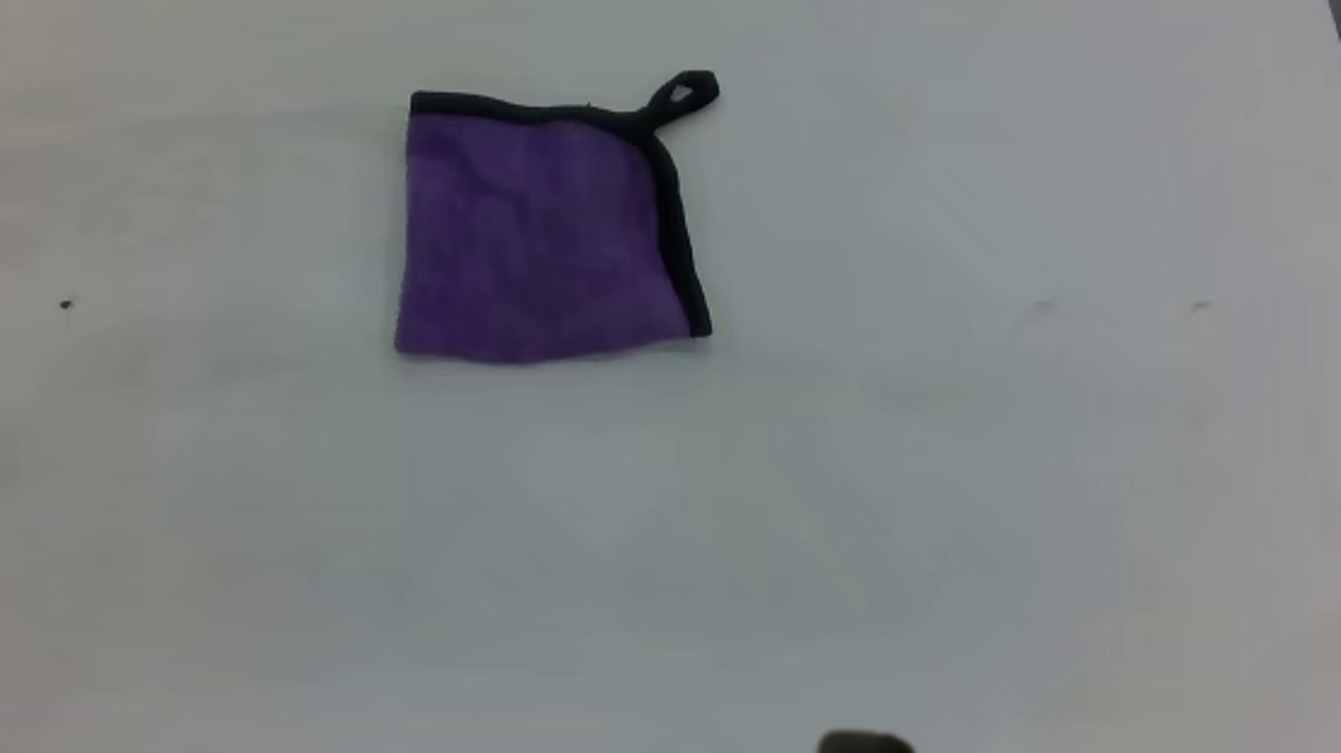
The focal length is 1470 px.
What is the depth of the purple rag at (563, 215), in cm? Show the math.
Physical size: about 10.6 cm
Endpoints: (410, 211), (684, 219)
Size in pixels = sqrt((684 - 410)^2 + (219 - 211)^2) = 274 px
Distance = focal length * physical size / size in pixels = 1470 * 10.6 / 274 = 56.9 cm
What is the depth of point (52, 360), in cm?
54.8
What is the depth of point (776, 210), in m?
0.59
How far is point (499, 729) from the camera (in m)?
0.48
